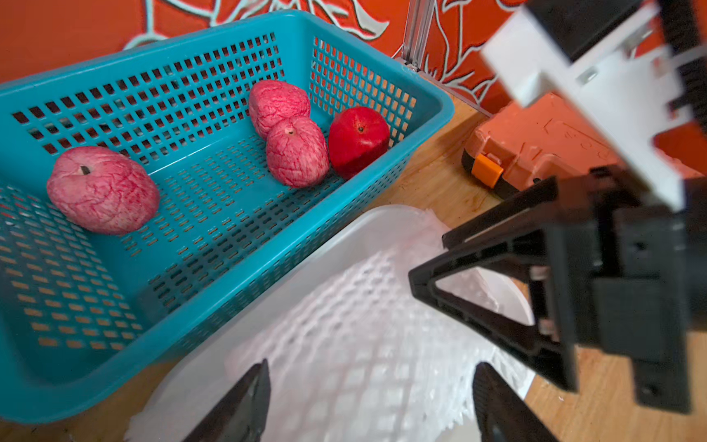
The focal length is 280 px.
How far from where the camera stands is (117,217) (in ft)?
0.854

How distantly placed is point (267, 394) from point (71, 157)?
0.275m

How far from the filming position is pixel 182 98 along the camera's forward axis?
1.064 ft

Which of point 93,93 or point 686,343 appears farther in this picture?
point 93,93

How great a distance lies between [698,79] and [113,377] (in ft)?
0.833

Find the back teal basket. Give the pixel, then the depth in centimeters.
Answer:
[214,31], 31.2 centimeters

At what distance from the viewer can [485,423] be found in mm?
83

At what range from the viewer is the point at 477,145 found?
1.087 feet

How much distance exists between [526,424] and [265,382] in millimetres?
78

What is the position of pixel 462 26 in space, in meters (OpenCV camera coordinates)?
(0.199, -0.330, 0.487)

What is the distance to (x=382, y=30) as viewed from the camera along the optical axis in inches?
19.79

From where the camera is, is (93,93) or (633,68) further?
(93,93)

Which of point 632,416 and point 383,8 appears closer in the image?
point 632,416

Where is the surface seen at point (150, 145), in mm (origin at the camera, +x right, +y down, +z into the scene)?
(-220, -78, 321)

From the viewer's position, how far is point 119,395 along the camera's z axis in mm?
219

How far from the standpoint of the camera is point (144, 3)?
280 mm

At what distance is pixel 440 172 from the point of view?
1.202ft

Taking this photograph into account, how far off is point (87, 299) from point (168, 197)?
0.430ft
